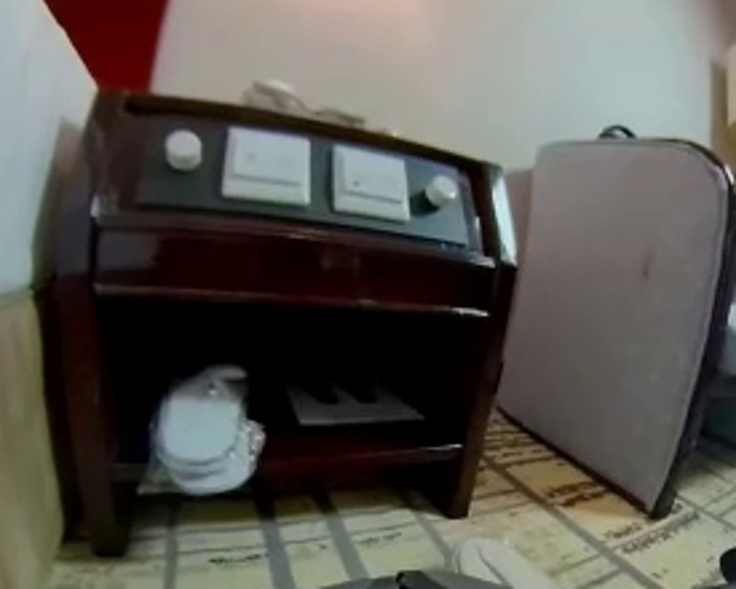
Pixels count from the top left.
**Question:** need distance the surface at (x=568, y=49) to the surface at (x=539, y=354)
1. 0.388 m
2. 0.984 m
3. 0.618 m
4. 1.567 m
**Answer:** 2.

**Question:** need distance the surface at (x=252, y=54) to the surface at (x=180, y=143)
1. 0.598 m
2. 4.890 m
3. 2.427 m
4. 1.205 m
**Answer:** 1.

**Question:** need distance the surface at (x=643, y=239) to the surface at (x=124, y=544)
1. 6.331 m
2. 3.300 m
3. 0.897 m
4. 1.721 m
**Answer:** 3.

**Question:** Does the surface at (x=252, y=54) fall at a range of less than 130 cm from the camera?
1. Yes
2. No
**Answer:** 1.

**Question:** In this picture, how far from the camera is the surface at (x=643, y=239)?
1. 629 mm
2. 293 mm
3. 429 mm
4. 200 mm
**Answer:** 1.

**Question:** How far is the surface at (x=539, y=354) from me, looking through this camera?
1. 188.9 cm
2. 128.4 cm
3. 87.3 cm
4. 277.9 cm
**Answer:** 3.

